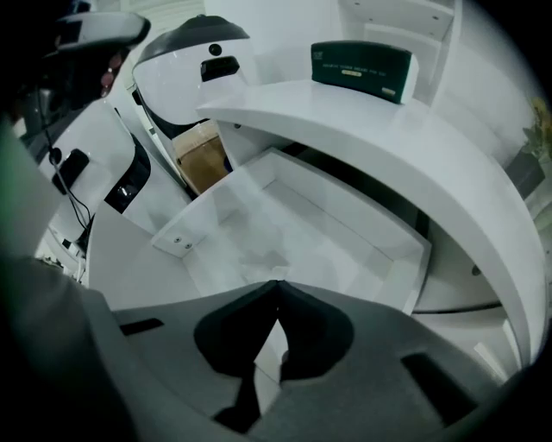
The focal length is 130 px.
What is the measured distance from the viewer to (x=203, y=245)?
0.246 meters

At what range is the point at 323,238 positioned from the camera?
0.227 m

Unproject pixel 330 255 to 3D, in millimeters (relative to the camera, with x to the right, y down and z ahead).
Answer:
(92, 65, 211)

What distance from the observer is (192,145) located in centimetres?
25.0

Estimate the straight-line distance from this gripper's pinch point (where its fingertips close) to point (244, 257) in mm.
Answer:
133

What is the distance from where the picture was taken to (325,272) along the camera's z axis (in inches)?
7.80

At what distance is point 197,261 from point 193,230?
0.064 meters

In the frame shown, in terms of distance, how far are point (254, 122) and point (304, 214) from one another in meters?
0.196

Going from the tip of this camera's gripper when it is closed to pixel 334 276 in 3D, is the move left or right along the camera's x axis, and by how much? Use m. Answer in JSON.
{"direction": "right", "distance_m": 0.100}

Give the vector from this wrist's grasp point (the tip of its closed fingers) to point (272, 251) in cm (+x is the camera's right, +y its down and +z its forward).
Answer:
(-0.3, 0.8, 12.1)

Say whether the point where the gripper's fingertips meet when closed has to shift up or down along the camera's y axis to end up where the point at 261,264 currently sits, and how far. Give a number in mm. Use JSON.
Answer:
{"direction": "down", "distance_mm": 29}

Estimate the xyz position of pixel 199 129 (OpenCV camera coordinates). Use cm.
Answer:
(-22.1, -25.2, 29.5)

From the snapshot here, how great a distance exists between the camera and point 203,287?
20.4 cm

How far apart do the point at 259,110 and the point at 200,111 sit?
0.417ft

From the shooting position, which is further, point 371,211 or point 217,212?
point 217,212

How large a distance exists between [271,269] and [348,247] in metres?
0.141

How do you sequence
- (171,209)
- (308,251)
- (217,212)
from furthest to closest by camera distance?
(171,209)
(217,212)
(308,251)

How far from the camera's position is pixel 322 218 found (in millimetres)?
246

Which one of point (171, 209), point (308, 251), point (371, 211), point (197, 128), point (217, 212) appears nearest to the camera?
point (371, 211)

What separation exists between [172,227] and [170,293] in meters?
0.107

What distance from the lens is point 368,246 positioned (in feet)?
0.674

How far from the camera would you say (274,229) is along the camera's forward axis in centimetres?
24.8

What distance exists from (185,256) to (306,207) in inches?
10.86

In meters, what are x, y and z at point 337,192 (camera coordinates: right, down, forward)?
(0.095, -0.040, 0.193)

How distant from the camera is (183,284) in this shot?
179 mm

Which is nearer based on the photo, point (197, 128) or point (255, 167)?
point (255, 167)
